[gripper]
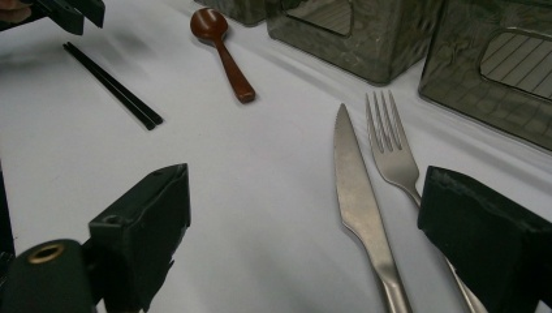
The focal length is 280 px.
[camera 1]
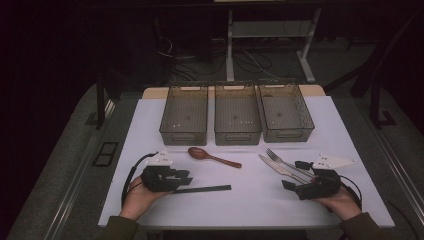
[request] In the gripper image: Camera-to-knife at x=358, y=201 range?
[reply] ~16 centimeters.
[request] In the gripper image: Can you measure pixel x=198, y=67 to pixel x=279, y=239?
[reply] ~20 centimeters.
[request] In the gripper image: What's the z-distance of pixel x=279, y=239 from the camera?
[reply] ~15 centimeters.
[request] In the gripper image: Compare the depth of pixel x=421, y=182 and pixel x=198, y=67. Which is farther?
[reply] Pixel x=198, y=67.
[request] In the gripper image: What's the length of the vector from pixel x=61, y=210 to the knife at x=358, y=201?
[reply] ~19 centimeters.
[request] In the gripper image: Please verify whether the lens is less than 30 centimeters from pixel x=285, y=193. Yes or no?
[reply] Yes.
